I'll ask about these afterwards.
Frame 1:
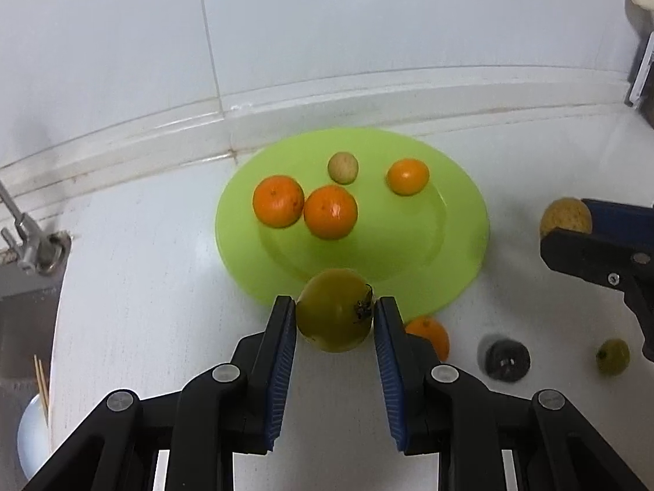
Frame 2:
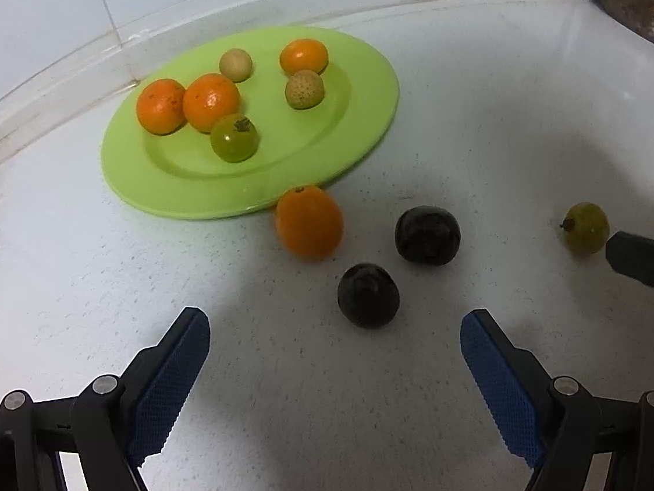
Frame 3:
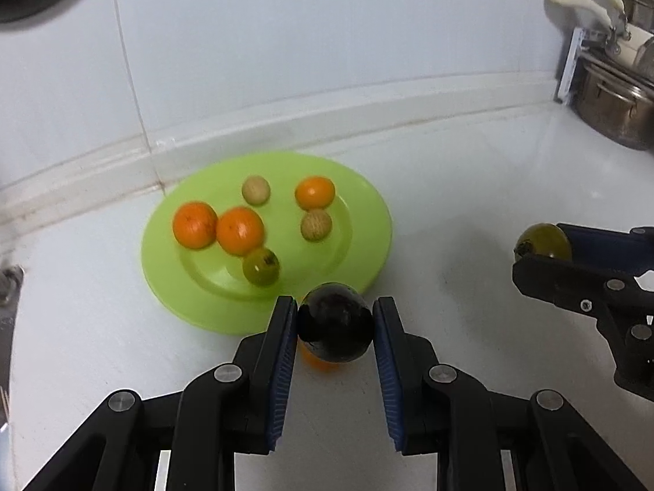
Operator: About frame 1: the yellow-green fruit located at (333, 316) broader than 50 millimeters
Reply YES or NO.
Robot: NO
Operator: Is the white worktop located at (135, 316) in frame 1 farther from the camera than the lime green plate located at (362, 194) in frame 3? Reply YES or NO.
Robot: NO
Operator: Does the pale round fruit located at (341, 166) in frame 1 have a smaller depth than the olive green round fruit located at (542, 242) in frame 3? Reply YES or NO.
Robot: NO
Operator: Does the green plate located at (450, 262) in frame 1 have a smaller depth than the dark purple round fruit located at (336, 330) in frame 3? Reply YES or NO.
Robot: NO
